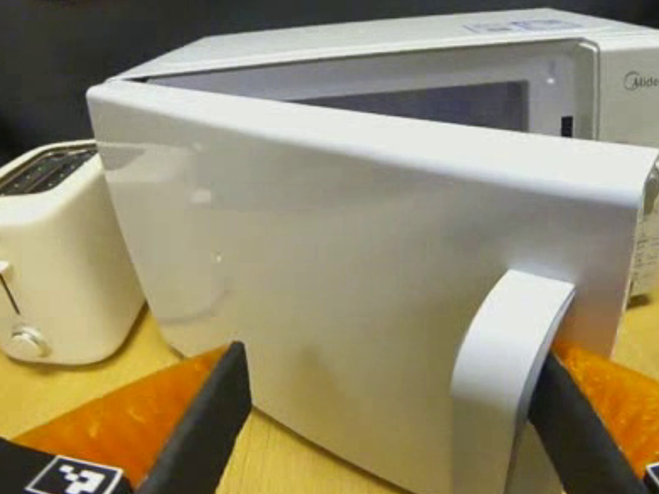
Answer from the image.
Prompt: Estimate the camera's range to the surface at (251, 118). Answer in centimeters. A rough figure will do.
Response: 19 cm

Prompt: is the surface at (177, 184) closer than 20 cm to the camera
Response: no

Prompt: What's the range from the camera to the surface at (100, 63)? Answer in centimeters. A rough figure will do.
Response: 67 cm

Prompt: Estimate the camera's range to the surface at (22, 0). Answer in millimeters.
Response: 605 mm

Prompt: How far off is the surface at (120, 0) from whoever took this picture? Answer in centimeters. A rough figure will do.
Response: 63 cm

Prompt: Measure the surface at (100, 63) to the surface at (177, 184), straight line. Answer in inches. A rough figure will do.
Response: 21 in

